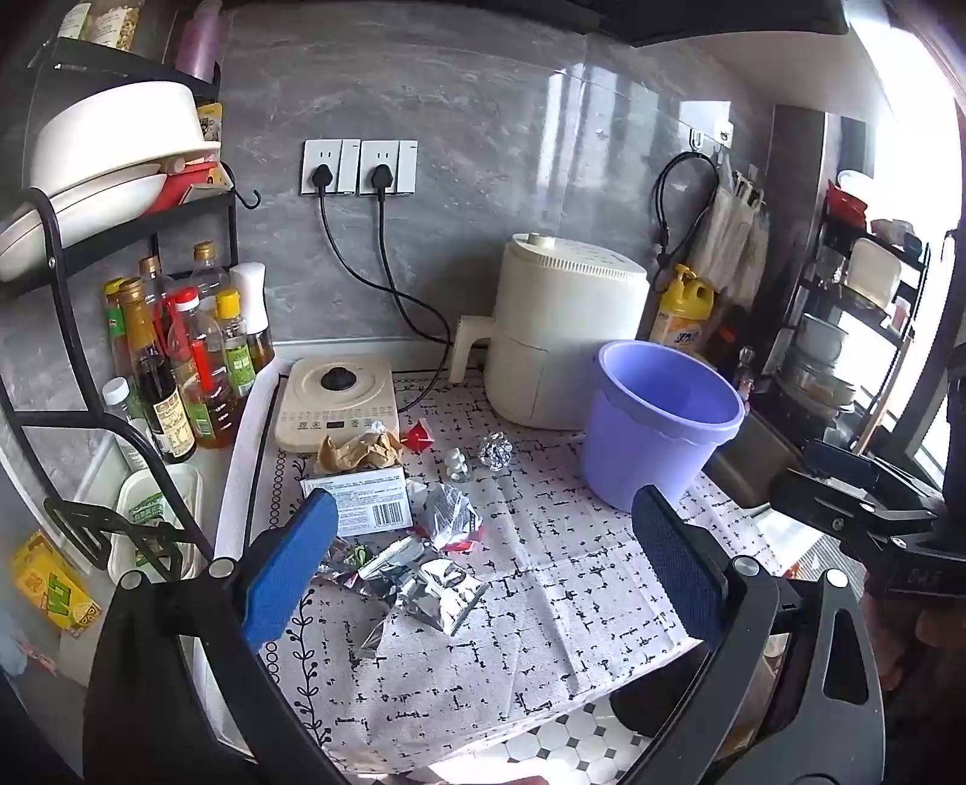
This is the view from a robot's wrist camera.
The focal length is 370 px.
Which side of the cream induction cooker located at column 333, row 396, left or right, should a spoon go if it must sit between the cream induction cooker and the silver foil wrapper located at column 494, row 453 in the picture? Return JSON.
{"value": "right"}

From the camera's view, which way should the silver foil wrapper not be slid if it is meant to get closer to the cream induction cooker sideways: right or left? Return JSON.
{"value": "right"}

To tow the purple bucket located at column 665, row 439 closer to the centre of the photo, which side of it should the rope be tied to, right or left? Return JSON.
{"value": "left"}

